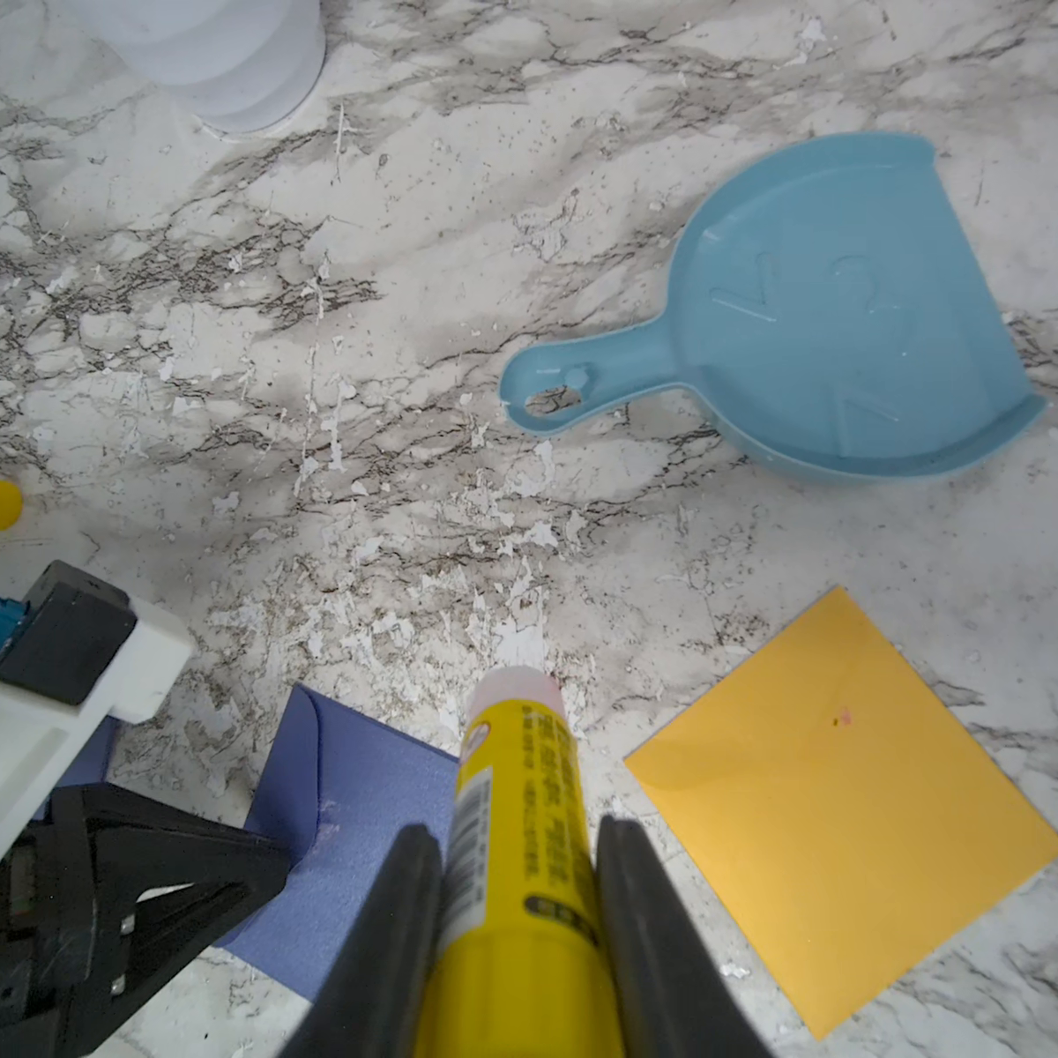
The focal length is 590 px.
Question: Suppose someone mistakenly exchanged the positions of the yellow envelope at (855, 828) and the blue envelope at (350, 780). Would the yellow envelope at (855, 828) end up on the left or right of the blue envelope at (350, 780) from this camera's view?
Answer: Left.

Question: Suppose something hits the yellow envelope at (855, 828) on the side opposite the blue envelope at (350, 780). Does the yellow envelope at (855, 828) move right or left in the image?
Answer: Left.

